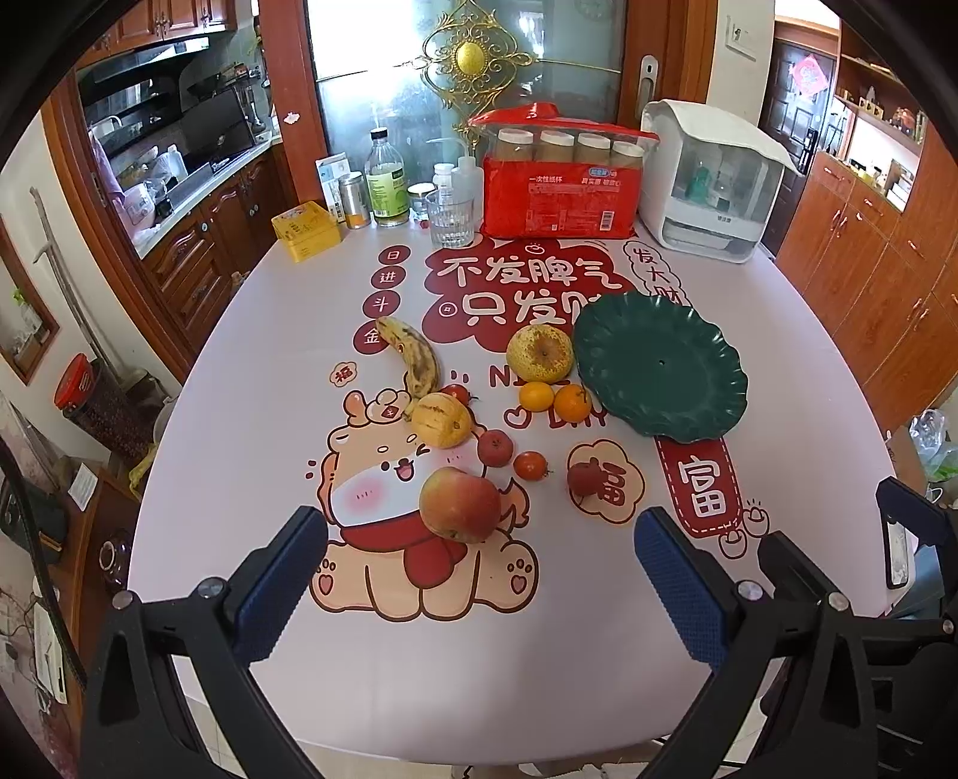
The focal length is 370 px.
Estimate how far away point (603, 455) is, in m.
0.357
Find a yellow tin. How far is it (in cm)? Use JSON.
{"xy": [307, 230], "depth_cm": 57.0}
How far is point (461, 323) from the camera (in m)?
0.469
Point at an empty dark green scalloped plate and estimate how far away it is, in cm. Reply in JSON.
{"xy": [659, 365], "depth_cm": 41.4}
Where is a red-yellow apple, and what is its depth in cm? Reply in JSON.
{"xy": [460, 504], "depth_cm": 27.4}
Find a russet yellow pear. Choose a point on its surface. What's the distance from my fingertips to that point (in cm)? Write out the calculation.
Where the fingertips would meet: at (475, 502), depth ~ 13.1 cm
Russet yellow pear: at (540, 353), depth ~ 37.3 cm
Ahead = object depth - fingertip depth = 37.3 - 13.1 = 24.2 cm
Right of the fingertips ~ 6.7 cm
Down from the fingertips ~ -8.9 cm
Distance = sqrt(ahead**2 + right**2 + down**2) = sqrt(24.2**2 + 6.7**2 + (-8.9)**2) = 26.6 cm
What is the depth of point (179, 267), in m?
1.006
